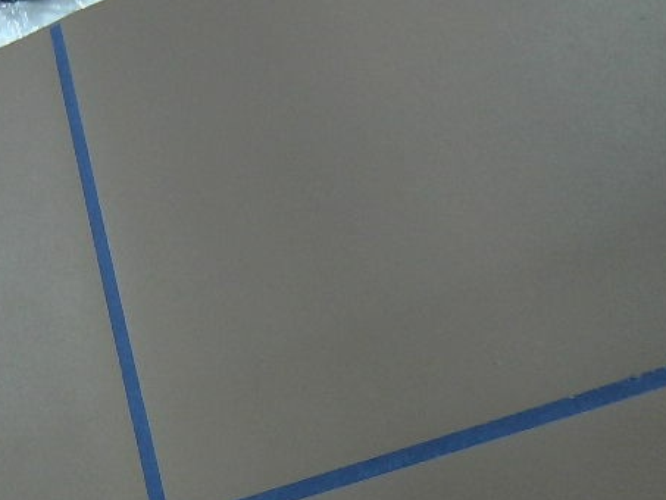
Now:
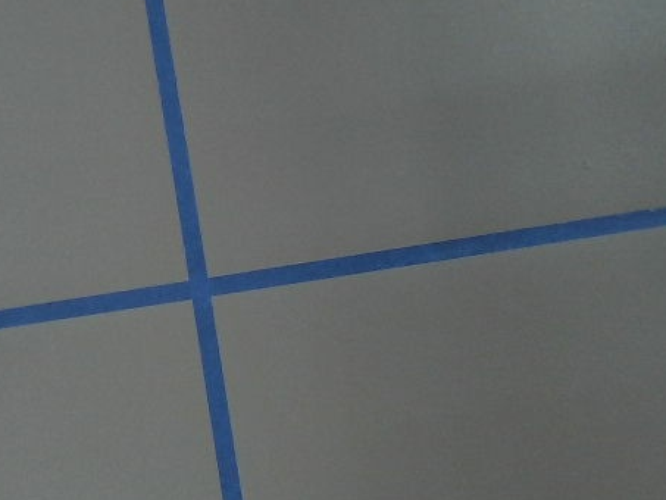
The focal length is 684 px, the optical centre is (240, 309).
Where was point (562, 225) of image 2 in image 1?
[485, 426]
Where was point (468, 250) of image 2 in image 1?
[399, 463]
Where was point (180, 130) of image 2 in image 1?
[136, 393]
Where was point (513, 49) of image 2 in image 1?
[408, 274]
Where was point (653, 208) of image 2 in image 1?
[572, 395]
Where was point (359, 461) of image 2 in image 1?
out of view
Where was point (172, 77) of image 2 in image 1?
[127, 350]
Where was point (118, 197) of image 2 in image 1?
[91, 459]
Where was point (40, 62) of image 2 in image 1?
[27, 356]
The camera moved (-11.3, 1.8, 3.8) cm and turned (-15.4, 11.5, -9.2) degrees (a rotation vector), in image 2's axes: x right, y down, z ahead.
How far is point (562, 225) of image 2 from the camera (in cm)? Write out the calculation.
Match in image 1: (485, 426)
Lens distortion: small
Corrected for the turn = (485, 426) rotated by (15.4, -11.5, 9.2) degrees = (330, 265)
Shift in x = 330 - 562 = -232 px
Pixels from centre = 330 - 240 = 90 px
Depth = (focal length * move right - pixels from centre * move ahead) / shift = (684 * (-11.3) - 90 * 3.8) / (-232) = (-7729.2 - 342) / (-232) = -8071.2 / (-232) = 34.8 cm
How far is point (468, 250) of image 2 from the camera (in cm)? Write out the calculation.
Match in image 1: (399, 463)
Lens distortion: small
Corrected for the turn = (399, 463) rotated by (15.4, -11.5, 9.2) degrees = (246, 287)
Shift in x = 246 - 468 = -222 px
Pixels from centre = 246 - 240 = 6 px
Depth = (focal length * move right - pixels from centre * move ahead) / shift = (684 * (-11.3) - 6 * 3.8) / (-222) = (-7729.2 - 22.8) / (-222) = -7752 / (-222) = 34.9 cm
